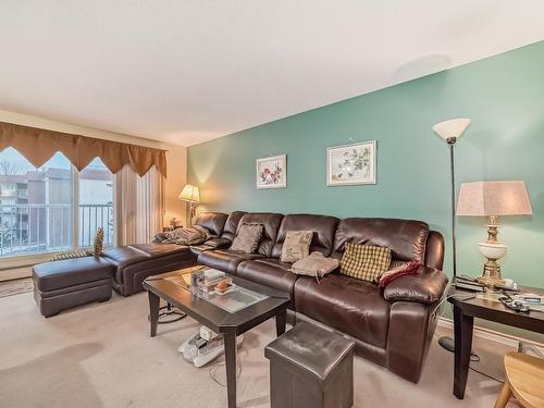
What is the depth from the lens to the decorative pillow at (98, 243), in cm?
290.4
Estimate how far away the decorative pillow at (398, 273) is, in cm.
169.3
